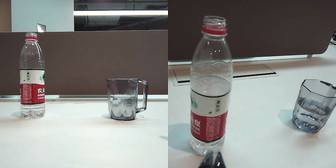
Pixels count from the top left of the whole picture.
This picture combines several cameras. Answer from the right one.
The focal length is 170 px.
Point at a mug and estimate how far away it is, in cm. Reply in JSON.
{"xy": [315, 106], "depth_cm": 35.4}
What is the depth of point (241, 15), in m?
0.614
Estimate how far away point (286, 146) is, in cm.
34.9
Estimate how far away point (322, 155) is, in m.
0.340
